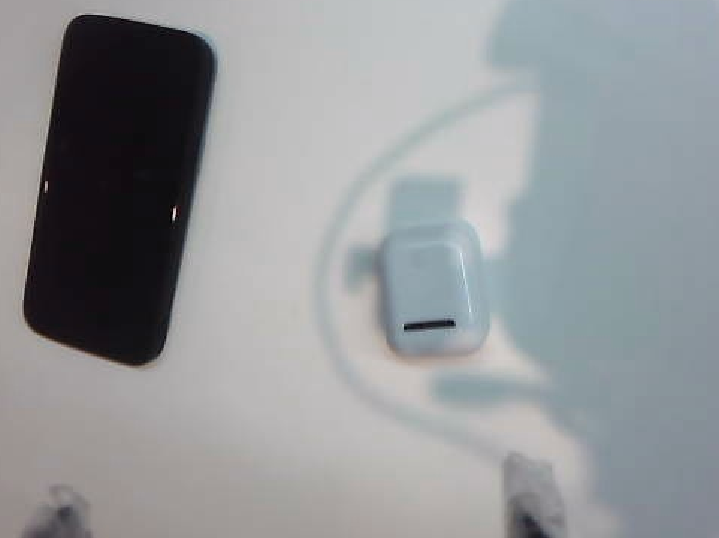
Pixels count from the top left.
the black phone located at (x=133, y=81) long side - 6.5 inches.
